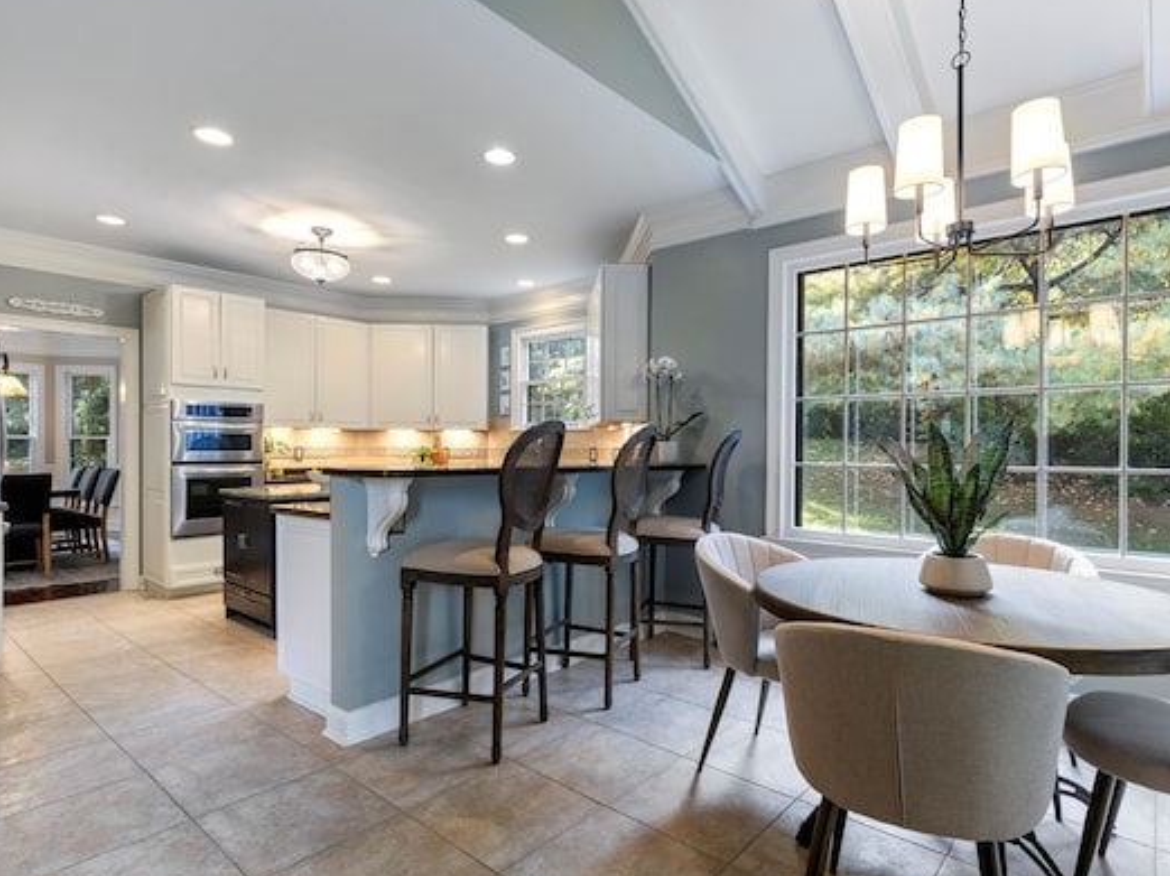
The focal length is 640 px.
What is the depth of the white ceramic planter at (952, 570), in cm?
179.5
